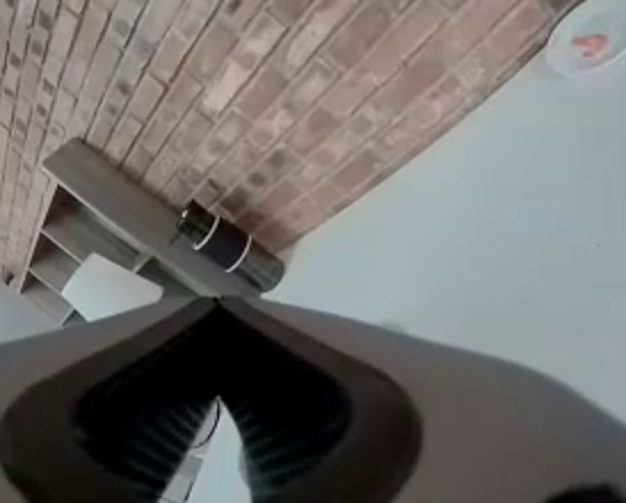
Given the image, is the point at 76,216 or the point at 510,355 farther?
the point at 76,216

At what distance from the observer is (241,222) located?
0.80 metres

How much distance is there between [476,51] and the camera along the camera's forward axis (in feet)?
1.52

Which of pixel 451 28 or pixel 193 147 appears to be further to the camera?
pixel 193 147

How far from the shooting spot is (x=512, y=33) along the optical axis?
435 millimetres

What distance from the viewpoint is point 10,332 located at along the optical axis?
1306 millimetres

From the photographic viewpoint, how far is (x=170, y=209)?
0.79m

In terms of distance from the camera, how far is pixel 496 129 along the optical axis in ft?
1.55

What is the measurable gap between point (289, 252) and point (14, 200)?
3.200 feet

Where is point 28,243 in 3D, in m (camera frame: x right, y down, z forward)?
(-1.106, 0.048, 1.117)

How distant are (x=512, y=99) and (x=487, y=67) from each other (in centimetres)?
6.4

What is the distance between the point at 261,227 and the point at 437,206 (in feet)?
1.35

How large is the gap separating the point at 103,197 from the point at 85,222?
0.26m

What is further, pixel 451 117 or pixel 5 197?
pixel 5 197

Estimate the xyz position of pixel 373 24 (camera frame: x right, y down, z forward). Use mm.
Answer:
(106, -321, 444)

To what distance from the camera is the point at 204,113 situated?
586 millimetres

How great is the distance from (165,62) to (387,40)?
386 mm

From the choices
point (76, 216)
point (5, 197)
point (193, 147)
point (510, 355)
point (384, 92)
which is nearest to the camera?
point (510, 355)

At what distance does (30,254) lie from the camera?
2.829 ft

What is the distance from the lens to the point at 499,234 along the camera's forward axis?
40.0 cm

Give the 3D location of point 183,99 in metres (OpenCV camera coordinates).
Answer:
(-0.234, -0.275, 0.566)

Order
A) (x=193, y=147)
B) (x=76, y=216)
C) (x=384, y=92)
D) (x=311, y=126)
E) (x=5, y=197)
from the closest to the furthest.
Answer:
(x=384, y=92) → (x=311, y=126) → (x=193, y=147) → (x=76, y=216) → (x=5, y=197)

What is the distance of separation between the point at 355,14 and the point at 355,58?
0.07m
